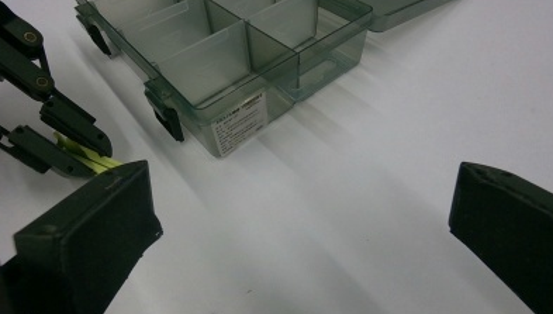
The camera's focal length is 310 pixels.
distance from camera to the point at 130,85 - 22.0 centimeters.
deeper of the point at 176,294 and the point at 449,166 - The point at 449,166.
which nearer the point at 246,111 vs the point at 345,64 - The point at 246,111.
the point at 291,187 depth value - 16.4 centimeters.
